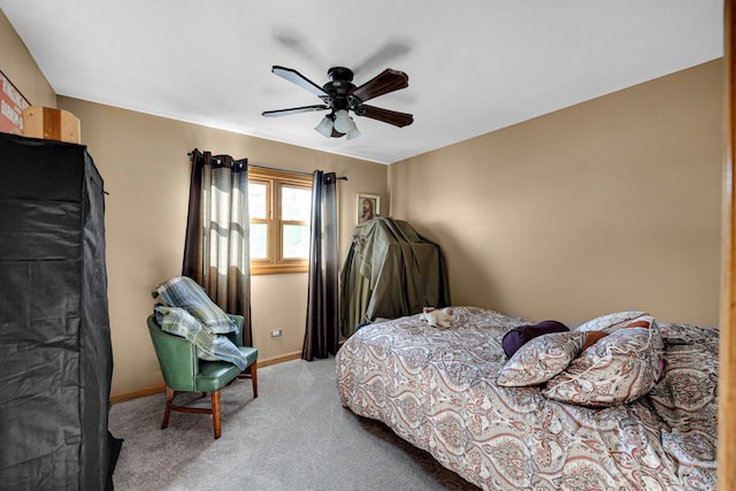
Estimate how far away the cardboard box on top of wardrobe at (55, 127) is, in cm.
112.2
